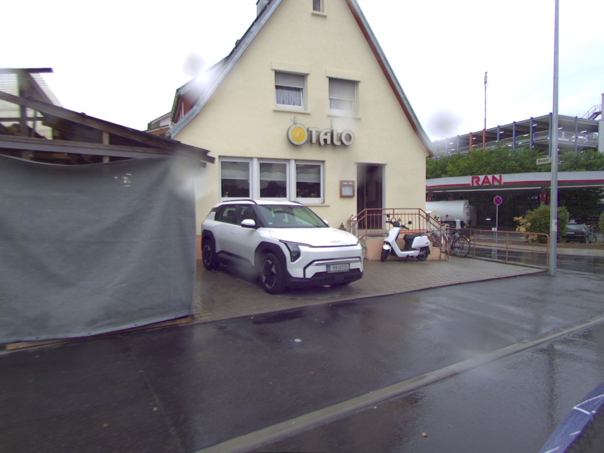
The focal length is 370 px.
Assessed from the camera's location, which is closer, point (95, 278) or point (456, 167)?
point (95, 278)

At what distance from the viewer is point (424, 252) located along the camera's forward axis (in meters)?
11.1

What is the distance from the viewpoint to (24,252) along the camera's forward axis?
3621 millimetres

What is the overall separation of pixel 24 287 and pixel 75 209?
87 centimetres

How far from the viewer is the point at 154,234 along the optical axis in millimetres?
4255

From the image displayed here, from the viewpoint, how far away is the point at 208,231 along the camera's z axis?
27.9ft

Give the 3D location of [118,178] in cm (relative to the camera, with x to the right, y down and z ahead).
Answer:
(-205, -52, 408)

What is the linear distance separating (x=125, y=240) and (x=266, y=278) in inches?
113

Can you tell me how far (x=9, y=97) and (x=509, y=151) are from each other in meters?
55.4

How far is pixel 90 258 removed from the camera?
391 cm

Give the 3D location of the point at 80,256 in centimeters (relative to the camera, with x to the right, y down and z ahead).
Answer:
(-234, 31, 387)

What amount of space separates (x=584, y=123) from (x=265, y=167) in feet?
206

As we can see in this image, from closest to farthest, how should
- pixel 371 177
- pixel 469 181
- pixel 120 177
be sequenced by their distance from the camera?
pixel 120 177 < pixel 371 177 < pixel 469 181

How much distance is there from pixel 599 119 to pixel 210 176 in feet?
209

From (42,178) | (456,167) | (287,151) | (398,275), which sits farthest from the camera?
(456,167)

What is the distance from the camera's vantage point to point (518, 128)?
194ft

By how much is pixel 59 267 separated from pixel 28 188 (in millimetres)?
826

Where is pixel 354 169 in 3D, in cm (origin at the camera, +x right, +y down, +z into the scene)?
(166, -175, 1207)

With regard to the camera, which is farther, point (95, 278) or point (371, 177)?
point (371, 177)

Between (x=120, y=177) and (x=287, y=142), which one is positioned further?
(x=287, y=142)

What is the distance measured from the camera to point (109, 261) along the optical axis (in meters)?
4.03

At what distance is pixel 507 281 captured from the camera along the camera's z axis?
8.56 meters

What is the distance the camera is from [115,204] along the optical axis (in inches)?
160
